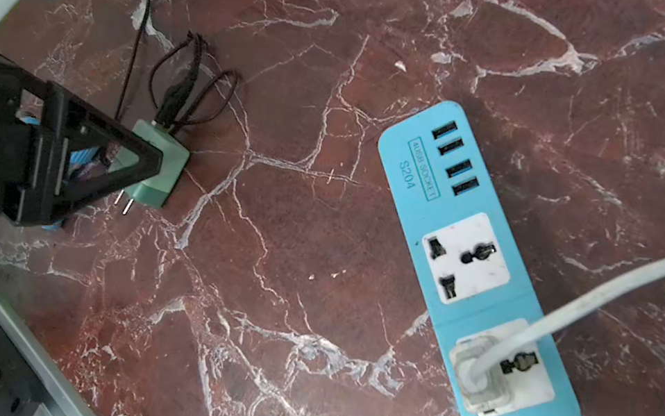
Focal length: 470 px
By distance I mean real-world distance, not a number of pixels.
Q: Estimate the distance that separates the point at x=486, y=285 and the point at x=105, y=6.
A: 0.416 m
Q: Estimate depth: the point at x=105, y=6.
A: 0.446 m
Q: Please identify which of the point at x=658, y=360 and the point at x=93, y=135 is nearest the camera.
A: the point at x=658, y=360
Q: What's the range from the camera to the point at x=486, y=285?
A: 0.216 m
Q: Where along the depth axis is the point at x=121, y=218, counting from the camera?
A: 0.369 m
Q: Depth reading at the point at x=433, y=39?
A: 0.296 m
